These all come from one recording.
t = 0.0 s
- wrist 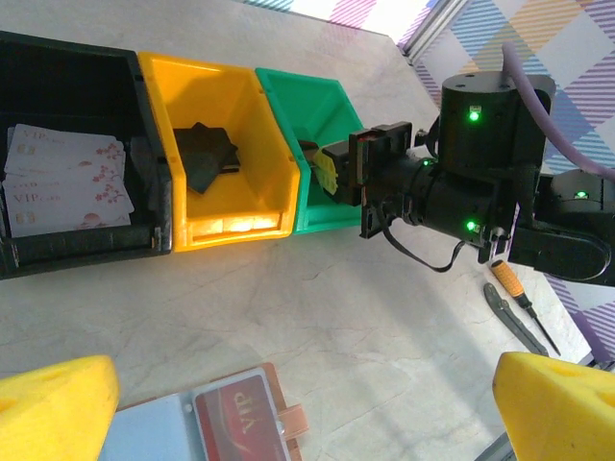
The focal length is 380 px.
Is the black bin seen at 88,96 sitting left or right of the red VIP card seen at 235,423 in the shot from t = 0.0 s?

left

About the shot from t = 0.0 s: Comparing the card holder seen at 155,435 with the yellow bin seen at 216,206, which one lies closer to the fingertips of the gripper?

card holder

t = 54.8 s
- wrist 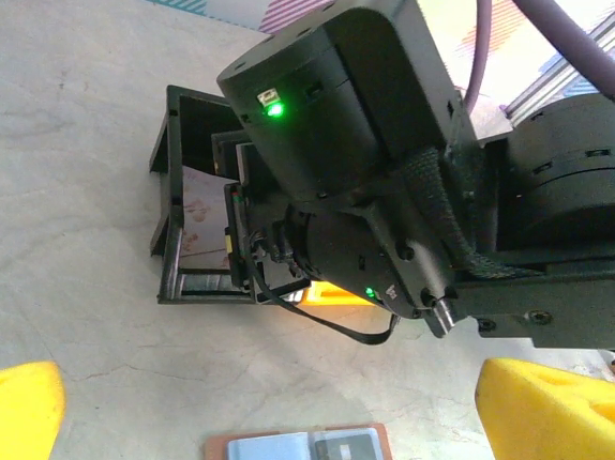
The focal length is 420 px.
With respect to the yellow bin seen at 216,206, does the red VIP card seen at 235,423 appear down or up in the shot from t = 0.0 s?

down

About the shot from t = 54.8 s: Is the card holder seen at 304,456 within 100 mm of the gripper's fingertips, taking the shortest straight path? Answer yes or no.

no

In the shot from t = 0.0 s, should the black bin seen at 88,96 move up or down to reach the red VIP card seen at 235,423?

down

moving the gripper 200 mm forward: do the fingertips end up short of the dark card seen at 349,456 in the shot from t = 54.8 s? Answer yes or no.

no

